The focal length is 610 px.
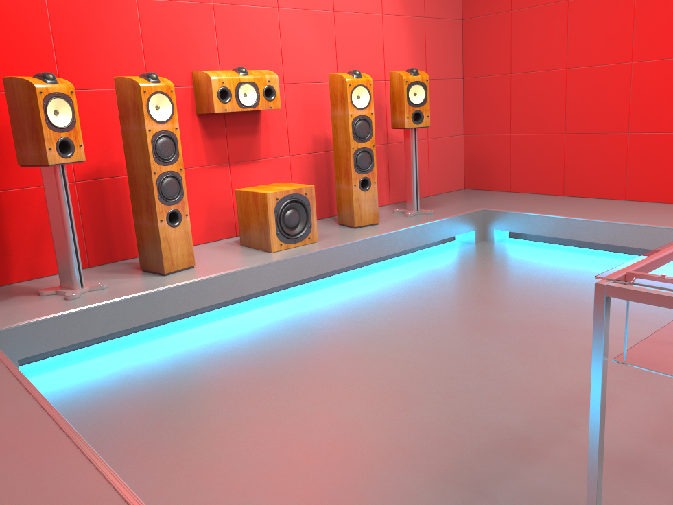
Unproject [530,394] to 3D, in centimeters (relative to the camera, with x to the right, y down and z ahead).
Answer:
(71, 52, 224)

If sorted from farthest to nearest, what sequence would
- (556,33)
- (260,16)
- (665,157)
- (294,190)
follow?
1. (556,33)
2. (665,157)
3. (260,16)
4. (294,190)

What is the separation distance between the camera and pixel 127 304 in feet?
9.48

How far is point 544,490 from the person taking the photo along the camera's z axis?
1689 mm

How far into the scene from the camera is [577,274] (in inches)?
145

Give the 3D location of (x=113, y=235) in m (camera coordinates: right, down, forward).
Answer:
(-1.32, -0.10, 3.60)

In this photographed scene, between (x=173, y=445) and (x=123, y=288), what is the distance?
1.24 metres

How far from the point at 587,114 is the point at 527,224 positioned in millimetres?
1085

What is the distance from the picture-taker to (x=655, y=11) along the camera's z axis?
4194 millimetres

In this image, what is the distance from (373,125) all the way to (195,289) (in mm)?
1738

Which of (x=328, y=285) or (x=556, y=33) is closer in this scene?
(x=328, y=285)

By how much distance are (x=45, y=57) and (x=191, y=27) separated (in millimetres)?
899

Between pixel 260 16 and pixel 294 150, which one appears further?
pixel 294 150

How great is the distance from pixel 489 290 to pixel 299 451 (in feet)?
6.10

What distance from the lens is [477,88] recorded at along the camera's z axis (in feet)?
17.7

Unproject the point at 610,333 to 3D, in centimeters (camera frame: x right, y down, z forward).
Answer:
(124, 36, 276)

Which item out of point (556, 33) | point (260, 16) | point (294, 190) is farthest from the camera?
point (556, 33)

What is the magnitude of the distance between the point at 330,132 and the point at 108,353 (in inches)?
95.2

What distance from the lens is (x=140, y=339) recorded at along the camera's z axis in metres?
3.04

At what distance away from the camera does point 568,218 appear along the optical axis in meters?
4.12

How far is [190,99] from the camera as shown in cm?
380

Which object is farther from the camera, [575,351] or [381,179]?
[381,179]

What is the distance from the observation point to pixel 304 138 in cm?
442
